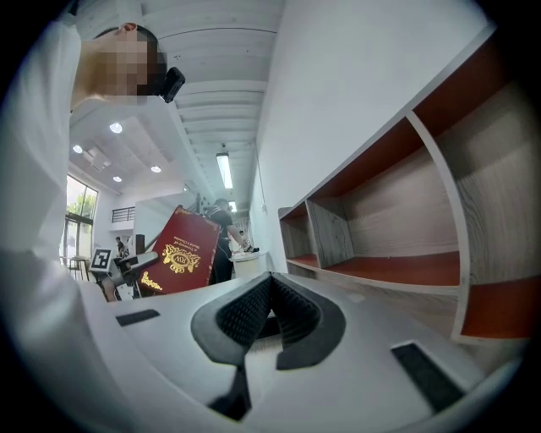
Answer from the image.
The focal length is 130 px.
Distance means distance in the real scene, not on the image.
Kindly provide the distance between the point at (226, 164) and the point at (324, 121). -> approx. 197 cm
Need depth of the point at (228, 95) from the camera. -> approx. 122 cm
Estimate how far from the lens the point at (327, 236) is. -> approx. 35 cm
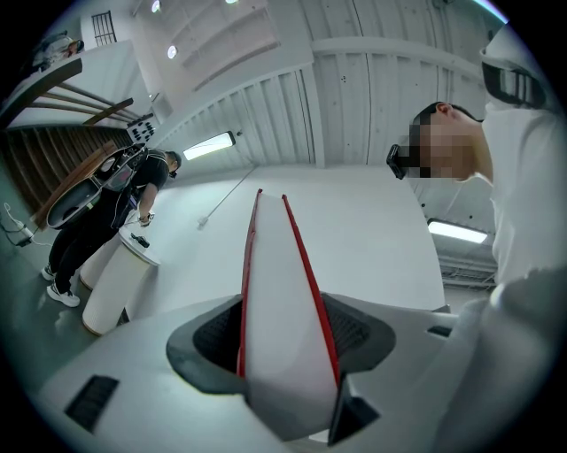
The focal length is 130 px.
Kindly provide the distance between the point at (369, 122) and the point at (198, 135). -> approx. 268 cm
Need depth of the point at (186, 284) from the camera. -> approx. 85 cm
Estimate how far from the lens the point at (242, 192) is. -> approx. 156 cm
